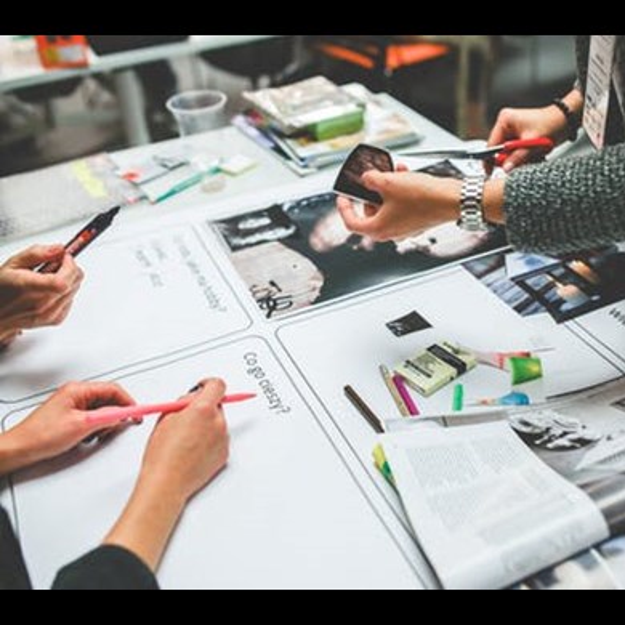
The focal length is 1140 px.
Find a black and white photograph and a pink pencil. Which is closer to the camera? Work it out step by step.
Black and white photograph: pixel (330, 254), depth ≈ 151.3 cm
Pink pencil: pixel (153, 411), depth ≈ 122.1 cm
Depths: 122.1 < 151.3
Closer: pink pencil
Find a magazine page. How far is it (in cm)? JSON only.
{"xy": [585, 455], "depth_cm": 115.3}
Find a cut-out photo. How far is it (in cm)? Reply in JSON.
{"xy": [561, 281], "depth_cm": 144.1}
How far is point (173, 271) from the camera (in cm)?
149.1
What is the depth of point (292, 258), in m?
1.502
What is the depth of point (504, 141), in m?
1.544
